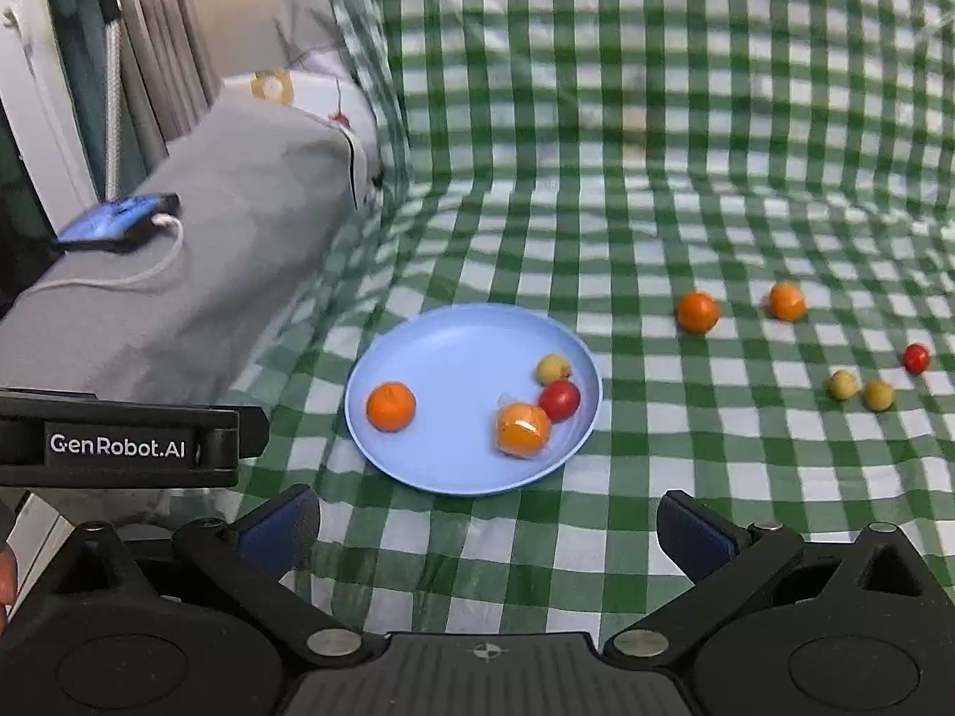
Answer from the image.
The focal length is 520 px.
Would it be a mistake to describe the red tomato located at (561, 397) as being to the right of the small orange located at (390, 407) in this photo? no
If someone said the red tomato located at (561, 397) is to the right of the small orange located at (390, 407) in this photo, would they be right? yes
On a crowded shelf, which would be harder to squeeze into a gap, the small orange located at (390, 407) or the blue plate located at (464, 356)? the blue plate
